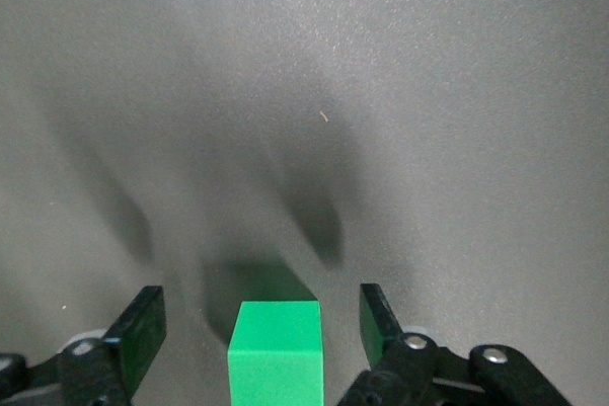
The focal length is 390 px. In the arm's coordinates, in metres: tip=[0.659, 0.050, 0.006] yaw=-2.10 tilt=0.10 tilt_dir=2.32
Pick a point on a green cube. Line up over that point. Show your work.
Green cube: pixel (277, 342)
Going straight down, the gripper lands at: (263, 315)
Error right in the picture ≈ 0.007 m
Error up in the picture ≈ 0.002 m
Picture right, in the arm's axes = (cos(yaw), sin(yaw)) = (cos(-2.10), sin(-2.10)) = (-0.505, -0.863)
Picture up, in the arm's axes = (-sin(yaw), cos(yaw)) = (0.863, -0.505)
Move = error right × picture right + error up × picture up = 0.007 × (-0.505, -0.863) + 0.002 × (0.863, -0.505) = (-0.002, -0.007) m
New position = tip + move = (0.659, 0.050) + (-0.002, -0.007) = (0.657, 0.043) m
Distance to move = √((-0.002)² + (-0.007)²) = 0.007 m
Lined up already (within 0.02 m)? 0.007 < 0.02, so yes
